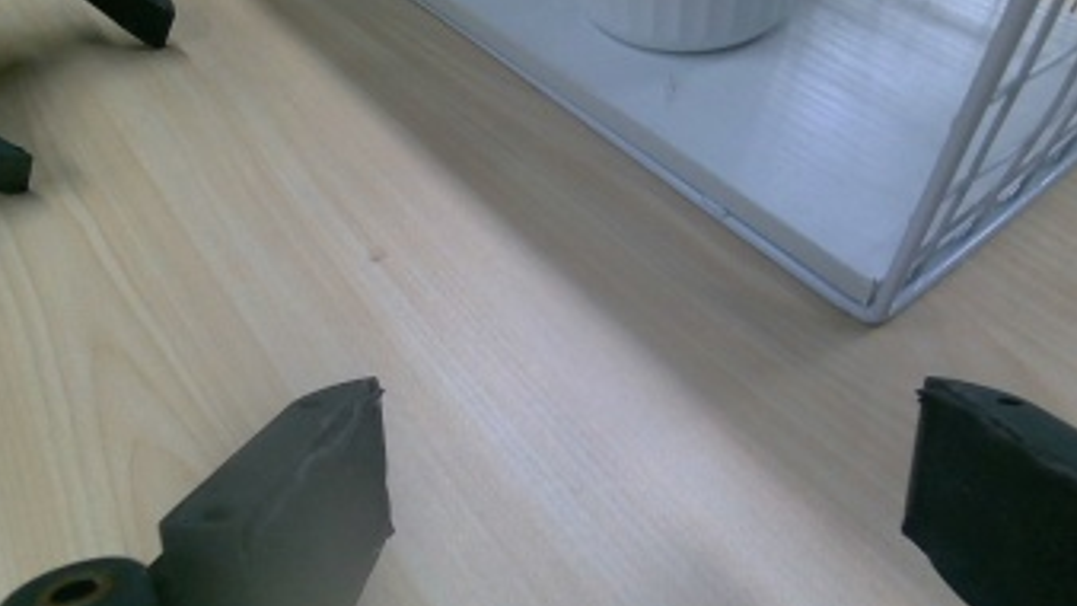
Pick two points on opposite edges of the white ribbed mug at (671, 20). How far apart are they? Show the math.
Actual span ≈ 6.4 cm
Edge pixels: (594, 20), (782, 20)
Apparent span = 782 - 594 = 188 px
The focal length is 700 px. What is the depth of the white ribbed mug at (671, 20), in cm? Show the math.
Distance from the camera = focal length · actual span / apparent span = 700 · 6.4 / 188 = 23.8 cm
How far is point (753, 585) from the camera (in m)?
0.150
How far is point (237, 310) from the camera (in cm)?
20.4
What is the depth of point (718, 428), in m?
0.172
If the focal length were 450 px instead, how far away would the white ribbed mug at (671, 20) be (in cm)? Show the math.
Distance from the camera = focal length · actual span / apparent span = 450 · 6.4 / 188 = 15.3 cm
